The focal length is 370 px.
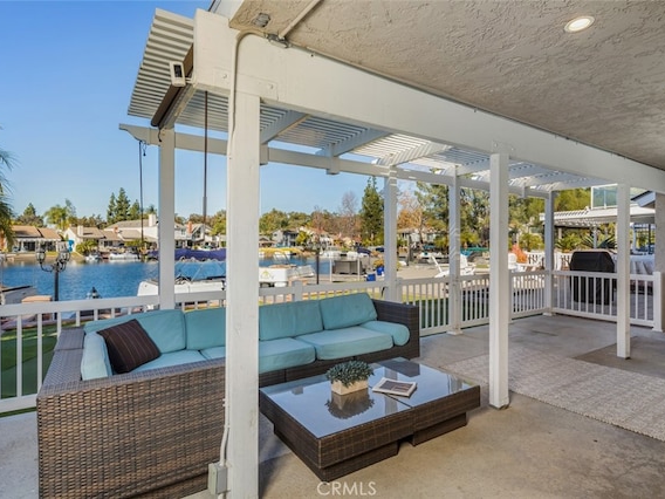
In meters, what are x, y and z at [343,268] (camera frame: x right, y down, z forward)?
(0.23, 0.39, 7.52)

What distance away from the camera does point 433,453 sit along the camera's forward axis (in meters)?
2.54

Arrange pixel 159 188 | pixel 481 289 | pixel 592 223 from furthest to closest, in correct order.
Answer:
pixel 592 223 → pixel 481 289 → pixel 159 188

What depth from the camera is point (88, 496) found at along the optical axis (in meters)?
1.86

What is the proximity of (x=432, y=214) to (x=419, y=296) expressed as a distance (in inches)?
248

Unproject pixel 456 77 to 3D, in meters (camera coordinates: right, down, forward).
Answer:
(0.86, -1.20, 2.58)

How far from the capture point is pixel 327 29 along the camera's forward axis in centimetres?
201

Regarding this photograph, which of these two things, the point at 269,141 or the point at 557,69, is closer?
the point at 557,69

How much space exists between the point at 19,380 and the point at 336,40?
3651 mm

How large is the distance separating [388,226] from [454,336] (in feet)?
6.82

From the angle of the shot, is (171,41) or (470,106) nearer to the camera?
(171,41)

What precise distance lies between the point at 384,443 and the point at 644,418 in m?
2.34

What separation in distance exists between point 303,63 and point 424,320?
195 inches

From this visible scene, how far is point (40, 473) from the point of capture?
178cm

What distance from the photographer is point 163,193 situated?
3.89 metres

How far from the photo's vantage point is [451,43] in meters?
2.12

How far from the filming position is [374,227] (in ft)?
26.0

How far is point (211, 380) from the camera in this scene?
7.15 ft

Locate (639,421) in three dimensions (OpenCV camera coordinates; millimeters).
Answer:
(2504, 1397, 2965)

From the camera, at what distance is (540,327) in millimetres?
6538

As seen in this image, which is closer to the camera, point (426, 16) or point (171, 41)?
point (426, 16)

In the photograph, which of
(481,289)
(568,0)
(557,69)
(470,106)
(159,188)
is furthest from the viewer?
(481,289)

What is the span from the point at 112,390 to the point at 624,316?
5756mm
